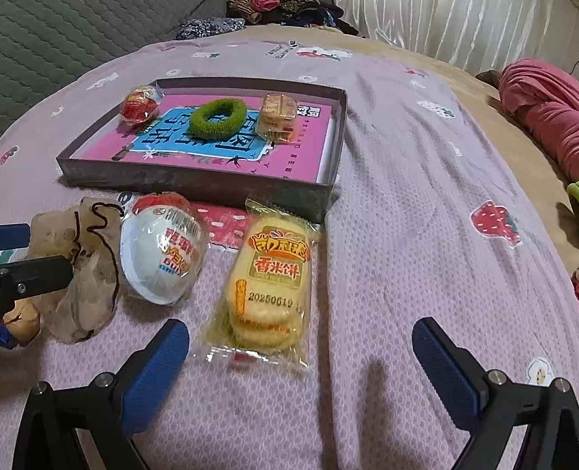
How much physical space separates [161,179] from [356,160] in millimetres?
186

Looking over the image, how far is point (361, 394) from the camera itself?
112 millimetres

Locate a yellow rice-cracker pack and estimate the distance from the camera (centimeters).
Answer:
(267, 283), 12.9 centimeters

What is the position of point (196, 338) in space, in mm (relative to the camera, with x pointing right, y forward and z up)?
(-50, 131, -55)

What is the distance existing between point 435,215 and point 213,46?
736mm

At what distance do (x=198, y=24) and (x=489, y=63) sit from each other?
8.381 ft

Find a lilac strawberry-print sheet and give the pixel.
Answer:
(437, 221)

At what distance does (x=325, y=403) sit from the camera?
0.112m

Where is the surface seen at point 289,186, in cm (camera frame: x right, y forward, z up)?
(0.0, 19.1, 3.4)

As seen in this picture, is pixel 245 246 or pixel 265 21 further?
pixel 265 21

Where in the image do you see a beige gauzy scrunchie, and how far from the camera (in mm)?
[84,270], 125 mm

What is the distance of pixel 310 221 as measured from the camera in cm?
20.9

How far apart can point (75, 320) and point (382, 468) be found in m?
0.179

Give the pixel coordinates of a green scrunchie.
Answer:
(217, 118)

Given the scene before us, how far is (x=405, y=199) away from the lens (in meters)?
0.224

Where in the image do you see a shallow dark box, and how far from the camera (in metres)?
(199, 188), 0.208 metres

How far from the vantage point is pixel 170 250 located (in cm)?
12.4

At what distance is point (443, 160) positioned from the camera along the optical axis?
28.2 centimetres

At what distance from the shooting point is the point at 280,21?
133.1cm

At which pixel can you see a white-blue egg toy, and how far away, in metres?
(164, 252), 0.121 metres

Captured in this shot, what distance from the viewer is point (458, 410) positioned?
0.200ft

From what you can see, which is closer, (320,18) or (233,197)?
(233,197)

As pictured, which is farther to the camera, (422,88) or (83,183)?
(422,88)
